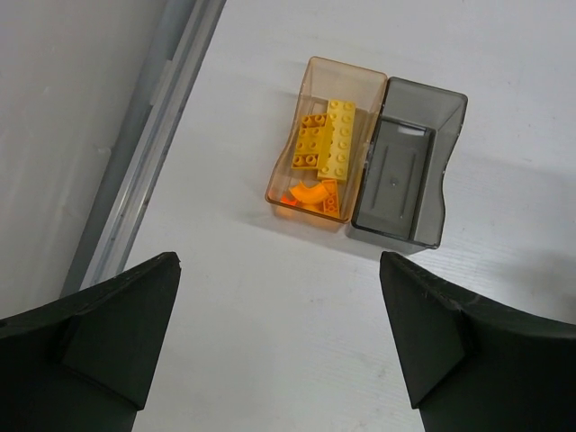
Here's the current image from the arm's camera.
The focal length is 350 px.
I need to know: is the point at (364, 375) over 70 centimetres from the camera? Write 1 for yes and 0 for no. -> 0
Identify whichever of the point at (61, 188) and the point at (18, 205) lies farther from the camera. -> the point at (61, 188)
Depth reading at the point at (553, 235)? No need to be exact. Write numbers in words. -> thirty-seven centimetres
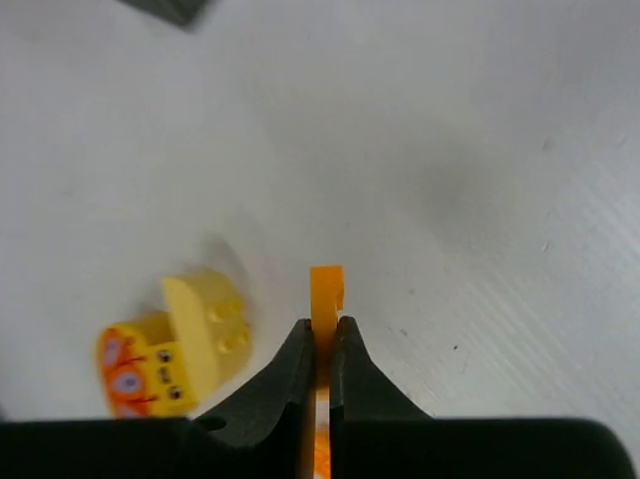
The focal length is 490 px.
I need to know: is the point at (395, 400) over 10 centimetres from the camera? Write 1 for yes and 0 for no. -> 0
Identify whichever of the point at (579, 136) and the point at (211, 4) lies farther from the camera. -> the point at (211, 4)
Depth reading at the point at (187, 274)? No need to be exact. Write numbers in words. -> twenty-seven centimetres
